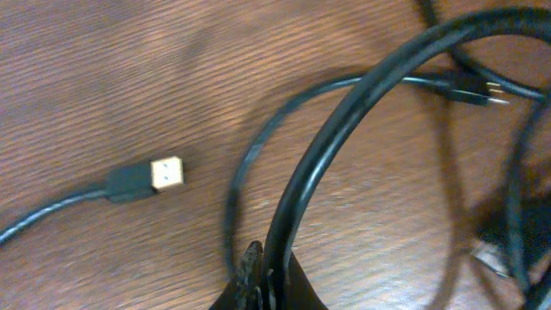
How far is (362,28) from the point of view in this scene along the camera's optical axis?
142 mm

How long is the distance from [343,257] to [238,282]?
0.243ft

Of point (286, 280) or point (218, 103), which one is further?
point (218, 103)

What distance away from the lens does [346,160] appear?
132 mm

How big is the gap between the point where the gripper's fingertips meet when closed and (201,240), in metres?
0.044

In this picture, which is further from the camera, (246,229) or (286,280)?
(246,229)

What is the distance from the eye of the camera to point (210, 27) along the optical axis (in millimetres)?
139

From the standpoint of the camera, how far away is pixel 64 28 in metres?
0.137

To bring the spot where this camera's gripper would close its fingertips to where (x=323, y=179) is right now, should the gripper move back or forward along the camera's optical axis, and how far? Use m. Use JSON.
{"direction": "forward", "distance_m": 0.036}

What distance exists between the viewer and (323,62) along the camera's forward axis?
138mm

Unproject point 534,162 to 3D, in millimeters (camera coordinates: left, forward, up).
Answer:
(-127, 134, -4)

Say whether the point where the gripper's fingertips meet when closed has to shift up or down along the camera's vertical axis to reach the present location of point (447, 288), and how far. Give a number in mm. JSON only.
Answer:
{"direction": "down", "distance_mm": 26}

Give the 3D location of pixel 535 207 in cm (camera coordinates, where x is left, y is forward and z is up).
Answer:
(-12.2, 12.9, -2.5)

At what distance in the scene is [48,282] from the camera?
0.121 metres

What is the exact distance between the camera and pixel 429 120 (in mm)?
136

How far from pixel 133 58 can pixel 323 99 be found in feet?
0.310

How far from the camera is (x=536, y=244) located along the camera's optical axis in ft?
0.413

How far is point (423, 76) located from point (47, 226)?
0.611ft

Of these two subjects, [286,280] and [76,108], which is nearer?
[286,280]

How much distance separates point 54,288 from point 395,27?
20.2cm

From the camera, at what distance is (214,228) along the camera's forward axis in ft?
0.413

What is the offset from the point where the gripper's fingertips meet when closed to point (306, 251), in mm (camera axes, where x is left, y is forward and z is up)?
(-15, 31, -9)

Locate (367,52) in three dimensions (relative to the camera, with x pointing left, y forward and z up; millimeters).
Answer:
(-47, 140, 51)

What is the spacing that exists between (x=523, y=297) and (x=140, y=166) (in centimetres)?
17.8

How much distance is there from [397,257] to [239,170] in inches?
3.24
